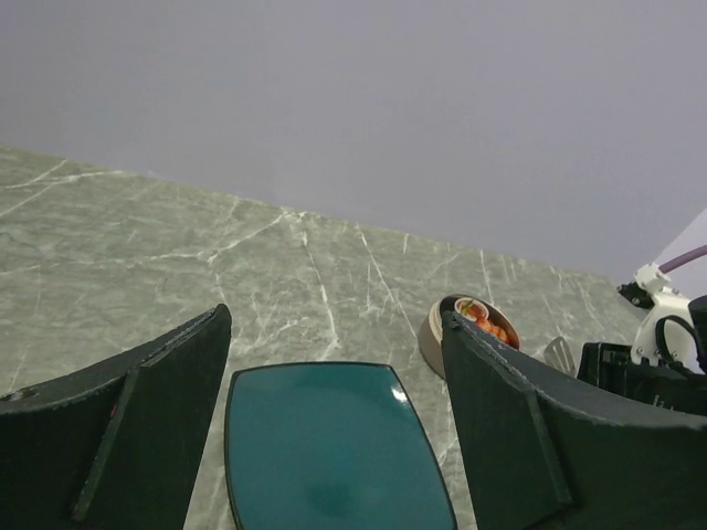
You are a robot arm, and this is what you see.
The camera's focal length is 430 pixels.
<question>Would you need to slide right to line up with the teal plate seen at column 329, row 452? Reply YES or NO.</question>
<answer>NO</answer>
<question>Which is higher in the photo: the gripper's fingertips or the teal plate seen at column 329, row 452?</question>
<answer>the gripper's fingertips</answer>
